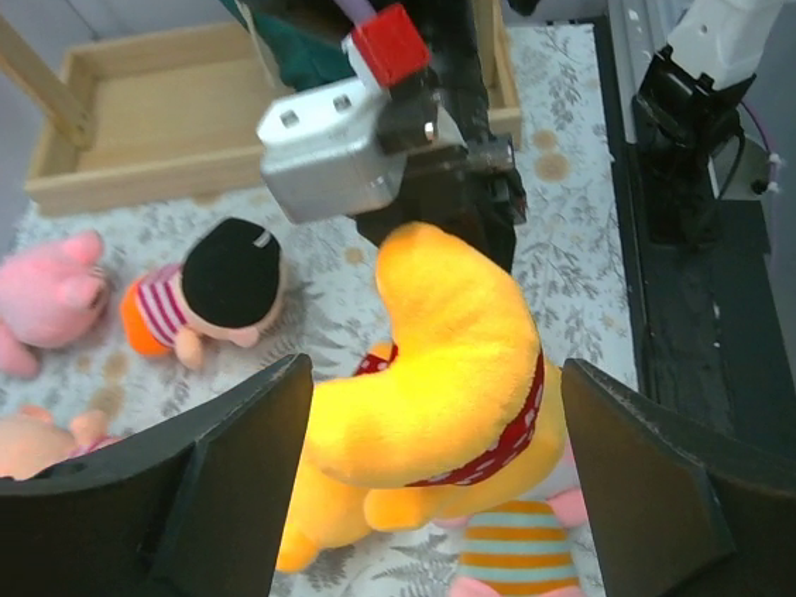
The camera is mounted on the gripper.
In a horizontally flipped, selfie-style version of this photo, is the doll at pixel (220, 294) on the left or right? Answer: right
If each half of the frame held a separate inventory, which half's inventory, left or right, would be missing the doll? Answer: right
